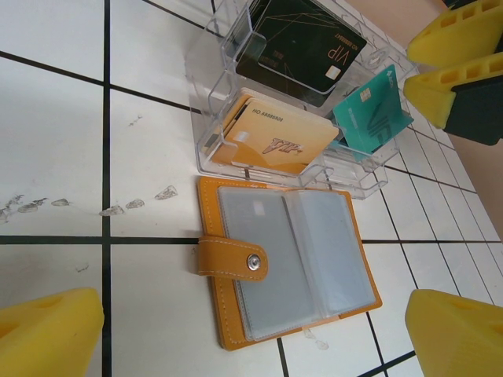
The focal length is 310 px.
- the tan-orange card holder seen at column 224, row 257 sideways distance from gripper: Left 16mm.
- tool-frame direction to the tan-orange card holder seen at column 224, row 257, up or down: Down.
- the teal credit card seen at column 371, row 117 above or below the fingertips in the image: Above.
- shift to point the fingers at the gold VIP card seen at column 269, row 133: Right 11mm, up 13mm.
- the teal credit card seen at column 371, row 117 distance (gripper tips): 215mm.
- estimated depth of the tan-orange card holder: 169mm.
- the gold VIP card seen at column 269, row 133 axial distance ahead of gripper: 137mm.
